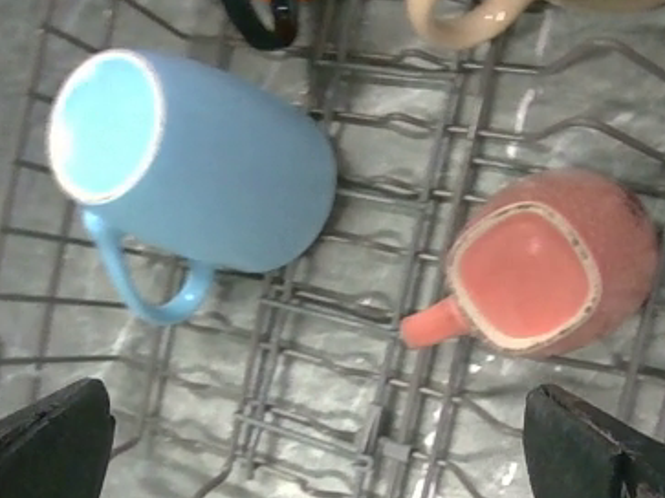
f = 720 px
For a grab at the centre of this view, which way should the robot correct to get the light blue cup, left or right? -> left
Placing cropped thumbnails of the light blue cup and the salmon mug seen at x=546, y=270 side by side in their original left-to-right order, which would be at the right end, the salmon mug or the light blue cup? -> the salmon mug
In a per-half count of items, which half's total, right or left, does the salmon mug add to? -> right
